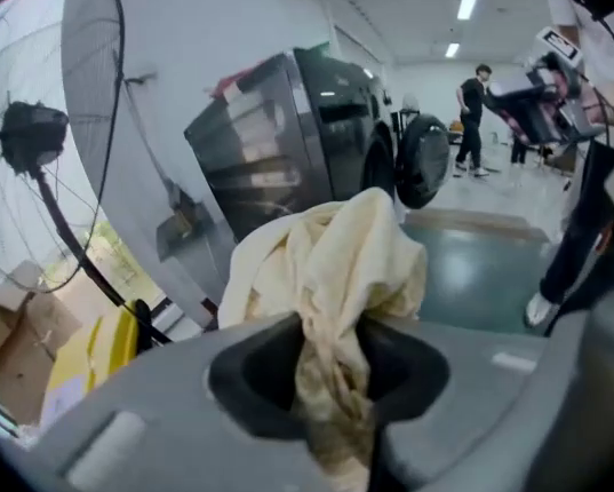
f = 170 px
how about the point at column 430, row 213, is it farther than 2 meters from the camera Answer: No
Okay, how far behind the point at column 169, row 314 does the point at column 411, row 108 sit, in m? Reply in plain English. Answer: The front-to-back separation from the point at column 169, row 314 back to the point at column 411, row 108 is 1.186 meters.
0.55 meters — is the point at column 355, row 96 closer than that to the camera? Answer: Yes
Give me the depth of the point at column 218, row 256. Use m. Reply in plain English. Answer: From where the picture was taken, the point at column 218, row 256 is about 0.678 meters away.
